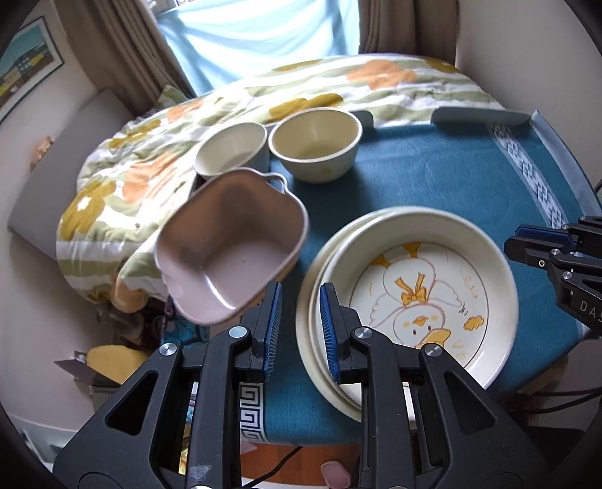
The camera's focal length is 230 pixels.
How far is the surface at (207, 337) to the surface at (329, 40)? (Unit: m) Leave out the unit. 1.425
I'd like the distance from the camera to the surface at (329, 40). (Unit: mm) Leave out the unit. 962
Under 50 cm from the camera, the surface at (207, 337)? yes
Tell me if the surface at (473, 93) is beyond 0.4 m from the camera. yes
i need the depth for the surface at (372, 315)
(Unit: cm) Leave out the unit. 17.6
